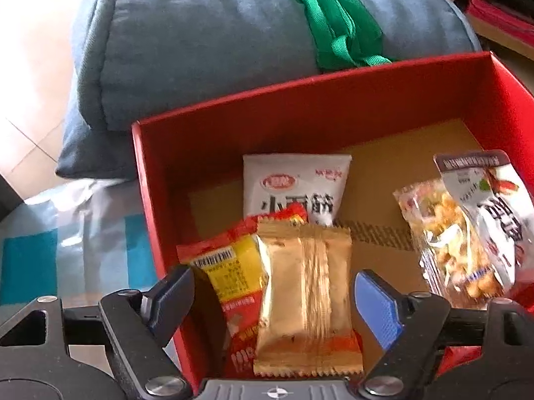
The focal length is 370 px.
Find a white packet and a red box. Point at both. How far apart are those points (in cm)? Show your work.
White packet: pixel (276, 179), depth ~ 23.7 cm
Red box: pixel (187, 150), depth ~ 23.2 cm
Offset in the image plane ~ 5.9 cm
Depth offset = 23.7 - 23.2 = 0.5 cm
Total distance = sqrt(offset in the image plane**2 + depth offset**2) = sqrt(5.9**2 + 0.5**2) = 5.9 cm
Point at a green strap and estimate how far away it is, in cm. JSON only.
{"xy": [348, 40], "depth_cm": 26.7}
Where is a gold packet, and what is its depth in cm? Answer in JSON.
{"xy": [306, 336], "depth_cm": 15.9}
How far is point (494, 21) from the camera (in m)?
0.679
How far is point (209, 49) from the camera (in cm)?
22.9
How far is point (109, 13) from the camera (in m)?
0.212
